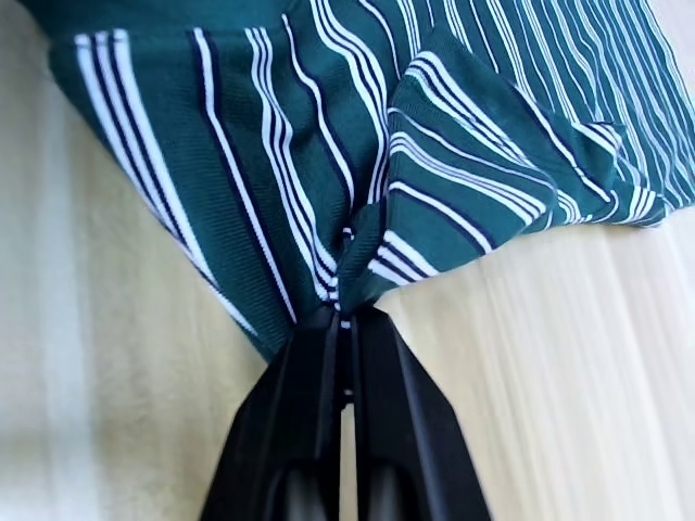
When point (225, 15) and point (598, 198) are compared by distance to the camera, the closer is point (225, 15).
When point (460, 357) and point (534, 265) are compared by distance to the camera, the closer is point (460, 357).
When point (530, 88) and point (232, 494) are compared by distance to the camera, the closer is point (232, 494).
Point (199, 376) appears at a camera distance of 10.1 cm.
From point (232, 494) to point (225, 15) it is 13.6 cm.
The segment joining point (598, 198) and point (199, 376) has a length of 22.0 cm.
